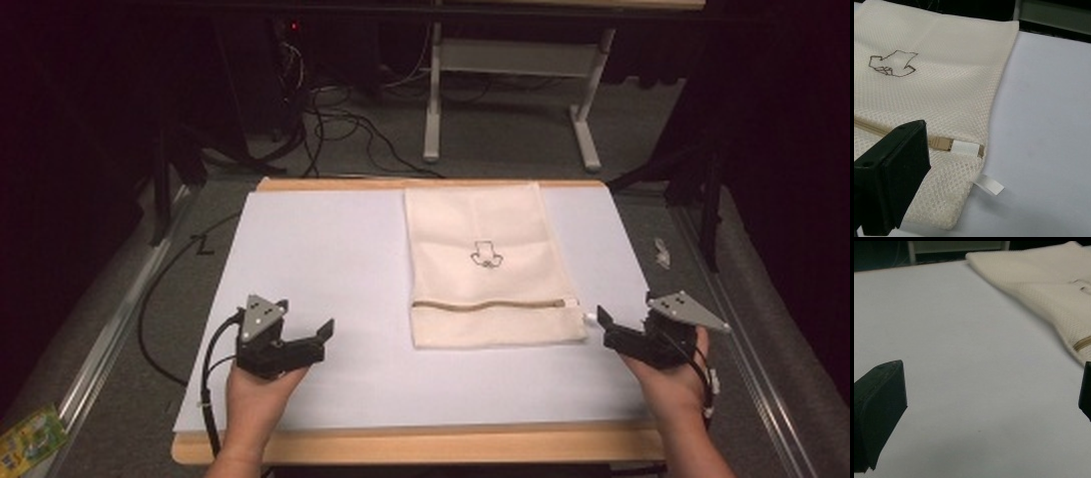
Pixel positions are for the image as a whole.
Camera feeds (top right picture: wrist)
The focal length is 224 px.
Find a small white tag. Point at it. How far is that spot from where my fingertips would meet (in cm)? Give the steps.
Where the fingertips would meet: at (1016, 135), depth ≈ 11.2 cm
Small white tag: at (989, 185), depth ≈ 18.7 cm
Forward = object depth − fingertip depth = 18.7 − 11.2 = 7.5 cm
Right of the fingertips ≈ -1.7 cm
Down from the fingertips ≈ 4.6 cm
Distance = √(forward² + right² + down²) = √(7.5² + (-1.7)² + 4.6²) = 9.0 cm
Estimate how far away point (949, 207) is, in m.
0.171
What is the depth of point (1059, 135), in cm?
23.2
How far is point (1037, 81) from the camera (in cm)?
29.5
